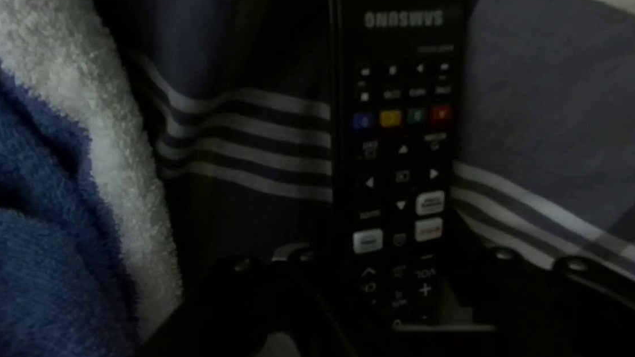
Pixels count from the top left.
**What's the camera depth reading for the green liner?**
This photo doesn't show any green liner.

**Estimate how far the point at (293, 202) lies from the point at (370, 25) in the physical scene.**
Approximately 7cm.

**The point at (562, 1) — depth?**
About 12cm from the camera.

